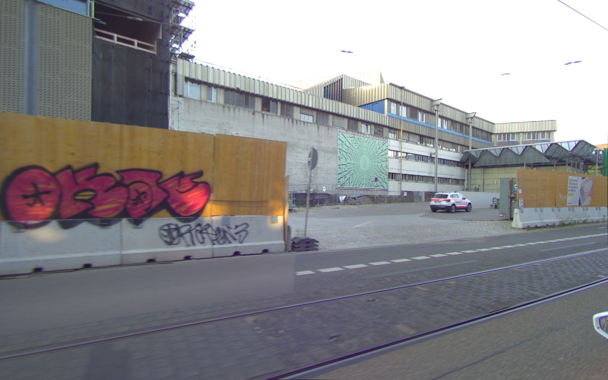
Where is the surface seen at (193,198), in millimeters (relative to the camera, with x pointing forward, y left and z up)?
(7694, 2791, -133)

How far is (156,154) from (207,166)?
117cm

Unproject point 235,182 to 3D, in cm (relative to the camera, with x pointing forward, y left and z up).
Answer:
(819, 187, 24)

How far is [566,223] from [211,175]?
2037 centimetres

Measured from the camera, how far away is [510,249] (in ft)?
29.5

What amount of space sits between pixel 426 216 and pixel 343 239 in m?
11.2

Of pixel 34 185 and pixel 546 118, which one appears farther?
pixel 546 118

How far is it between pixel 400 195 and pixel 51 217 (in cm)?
3790

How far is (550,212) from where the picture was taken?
18.1 meters

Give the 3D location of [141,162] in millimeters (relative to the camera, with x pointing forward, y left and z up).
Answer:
(7080, 3755, 657)

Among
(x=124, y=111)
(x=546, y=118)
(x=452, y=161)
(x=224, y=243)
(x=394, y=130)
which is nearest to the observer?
(x=224, y=243)

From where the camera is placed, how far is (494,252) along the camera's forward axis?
27.8 ft

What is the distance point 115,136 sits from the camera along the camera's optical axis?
6804 millimetres

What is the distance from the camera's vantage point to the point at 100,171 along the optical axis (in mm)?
6733

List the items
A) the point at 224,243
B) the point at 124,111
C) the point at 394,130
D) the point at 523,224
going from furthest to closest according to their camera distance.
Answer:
1. the point at 394,130
2. the point at 124,111
3. the point at 523,224
4. the point at 224,243

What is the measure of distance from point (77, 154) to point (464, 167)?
60560 mm

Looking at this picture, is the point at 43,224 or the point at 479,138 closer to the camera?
the point at 43,224

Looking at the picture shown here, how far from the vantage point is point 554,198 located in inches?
722

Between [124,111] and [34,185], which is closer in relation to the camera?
[34,185]

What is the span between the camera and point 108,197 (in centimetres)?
684

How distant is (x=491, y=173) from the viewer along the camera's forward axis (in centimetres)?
5377

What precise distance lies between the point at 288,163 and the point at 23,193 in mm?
26333

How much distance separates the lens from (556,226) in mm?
16068
